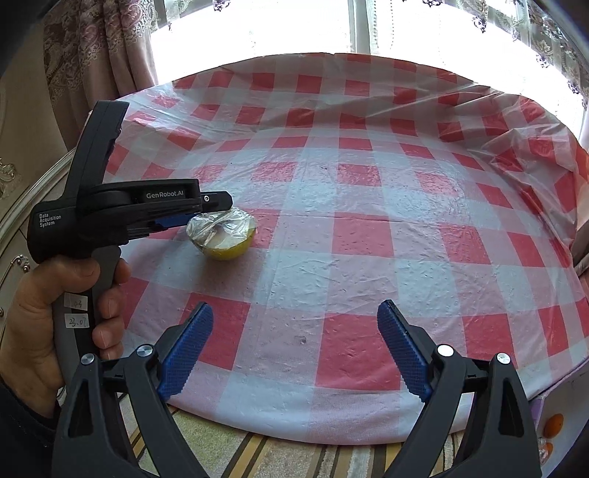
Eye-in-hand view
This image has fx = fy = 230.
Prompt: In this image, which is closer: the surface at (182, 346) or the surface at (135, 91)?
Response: The surface at (182, 346) sits closer.

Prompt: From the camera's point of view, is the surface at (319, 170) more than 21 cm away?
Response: Yep.

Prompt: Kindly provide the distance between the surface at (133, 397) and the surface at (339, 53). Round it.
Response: They're about 62 cm apart.

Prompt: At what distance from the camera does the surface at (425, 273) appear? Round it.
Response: Somewhere near 17 cm.

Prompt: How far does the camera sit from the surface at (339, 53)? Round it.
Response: Its depth is about 39 cm.

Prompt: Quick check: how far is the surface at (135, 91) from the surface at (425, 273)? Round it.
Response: Looks like 77 cm.

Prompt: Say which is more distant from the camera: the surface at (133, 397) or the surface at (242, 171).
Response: The surface at (242, 171) lies farther out.

